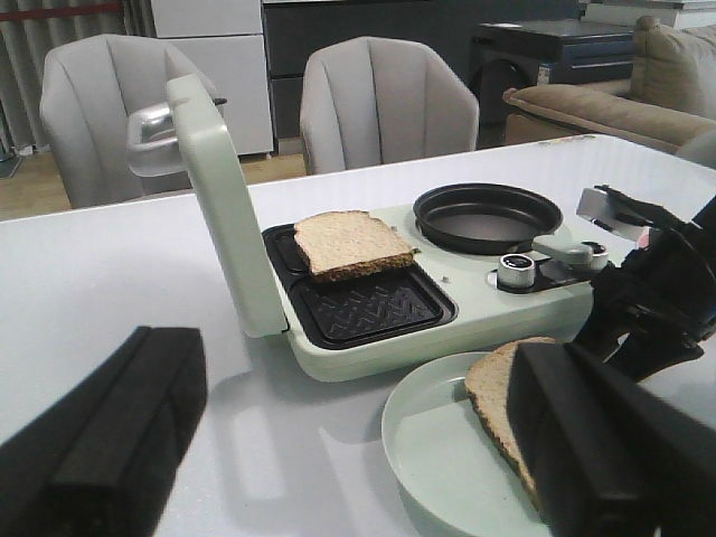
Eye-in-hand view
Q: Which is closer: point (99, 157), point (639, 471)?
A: point (639, 471)
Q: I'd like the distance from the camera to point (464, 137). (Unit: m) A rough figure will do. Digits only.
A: 1.4
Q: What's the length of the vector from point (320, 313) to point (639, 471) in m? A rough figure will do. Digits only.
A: 0.4
